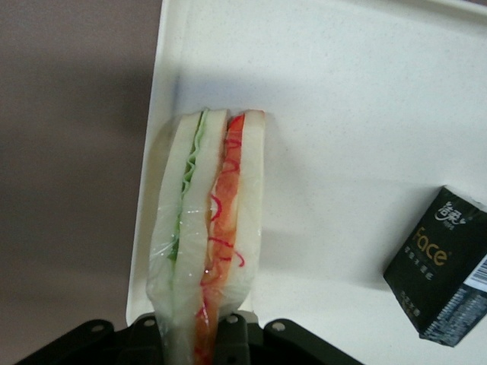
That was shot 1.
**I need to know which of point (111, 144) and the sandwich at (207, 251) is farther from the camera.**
Point (111, 144) is the farther one.

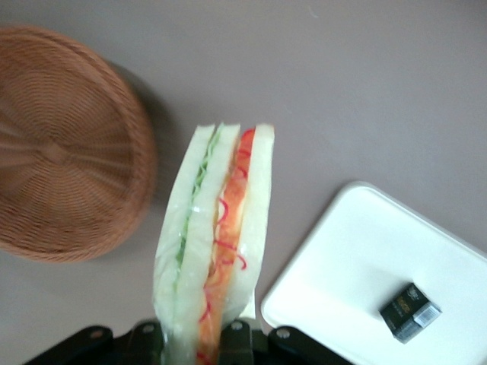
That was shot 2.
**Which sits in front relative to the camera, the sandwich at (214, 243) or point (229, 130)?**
The sandwich at (214, 243).

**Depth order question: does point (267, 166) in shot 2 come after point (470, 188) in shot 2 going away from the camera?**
nope

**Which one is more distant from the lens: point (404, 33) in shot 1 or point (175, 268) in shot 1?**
The more distant is point (404, 33) in shot 1.

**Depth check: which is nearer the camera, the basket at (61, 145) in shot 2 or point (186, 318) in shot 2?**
Closer: point (186, 318) in shot 2

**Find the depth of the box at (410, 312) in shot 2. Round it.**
Somewhere near 42cm.

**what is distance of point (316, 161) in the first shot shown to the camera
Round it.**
Roughly 18cm from the viewpoint.

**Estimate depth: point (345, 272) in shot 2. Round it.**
Somewhere near 45cm.

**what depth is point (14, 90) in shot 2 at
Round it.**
I'd estimate 39cm.

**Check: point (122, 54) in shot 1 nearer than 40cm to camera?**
yep

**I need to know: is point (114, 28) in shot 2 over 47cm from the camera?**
nope

